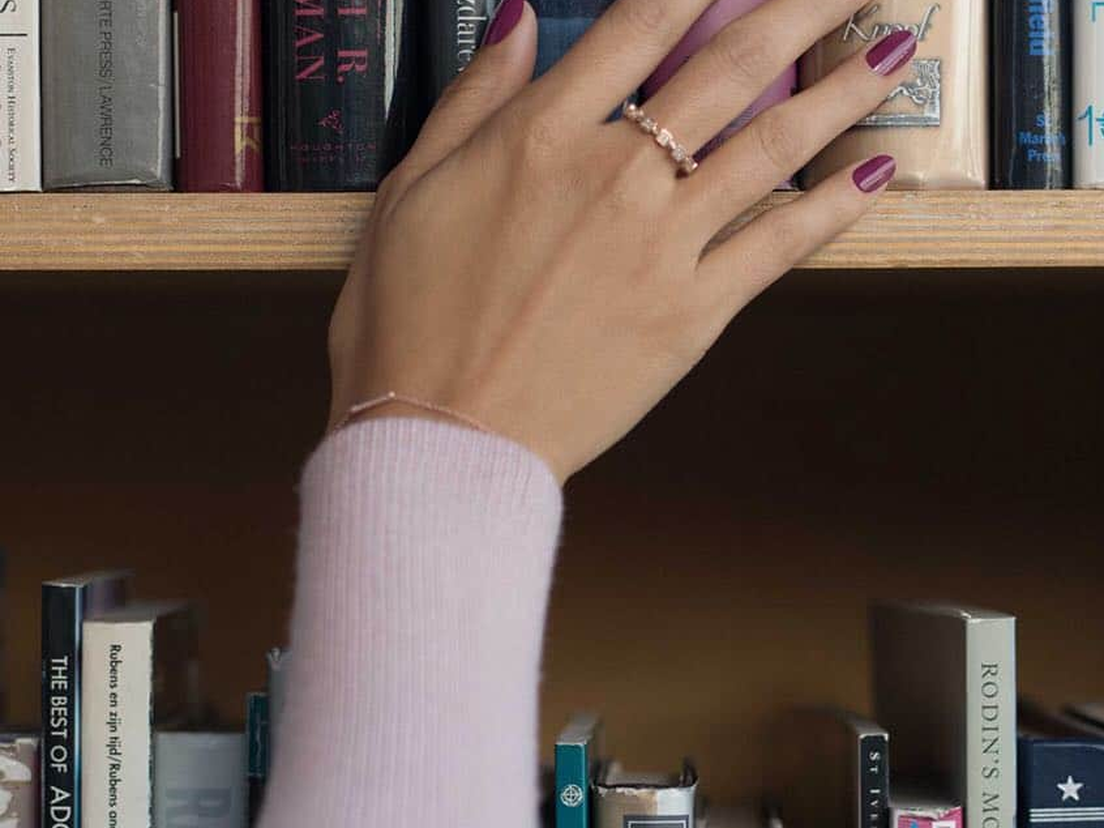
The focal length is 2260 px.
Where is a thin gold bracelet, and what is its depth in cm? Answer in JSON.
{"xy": [411, 405], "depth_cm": 56.7}
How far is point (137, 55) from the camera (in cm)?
59.6
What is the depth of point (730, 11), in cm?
59.5
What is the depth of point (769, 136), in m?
0.576
